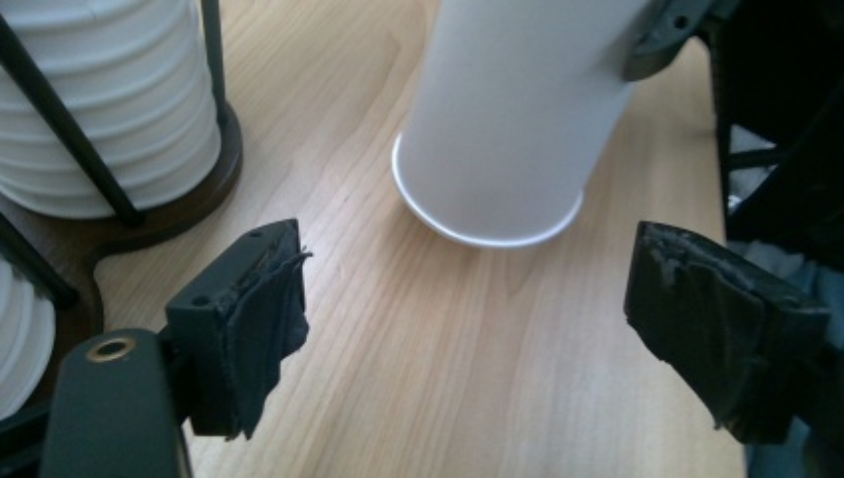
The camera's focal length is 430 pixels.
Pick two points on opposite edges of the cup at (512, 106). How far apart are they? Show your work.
Actual span ≈ 7.9 cm
Edges: (421, 76), (606, 138)
Apparent span = √((606 - 421)² + (138 - 76)²) = 195 px
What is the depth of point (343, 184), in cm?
22.3
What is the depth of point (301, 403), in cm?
16.6
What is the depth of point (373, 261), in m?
0.205
